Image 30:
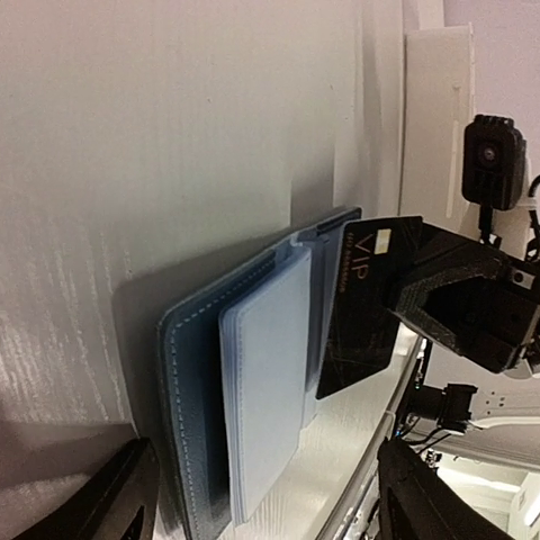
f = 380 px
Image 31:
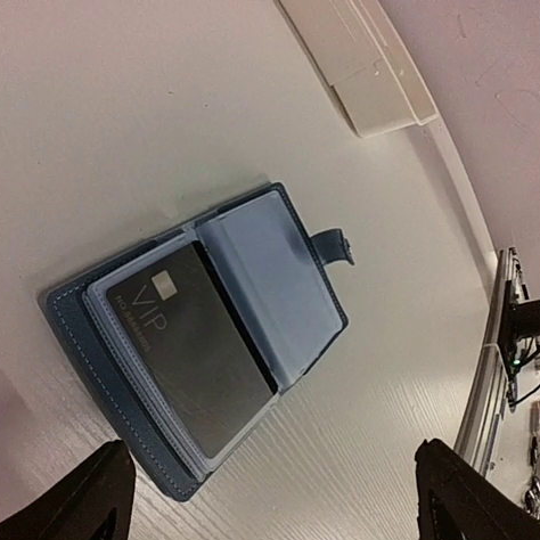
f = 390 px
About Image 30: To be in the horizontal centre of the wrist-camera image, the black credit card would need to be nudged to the left.
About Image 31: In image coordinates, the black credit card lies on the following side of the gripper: left.
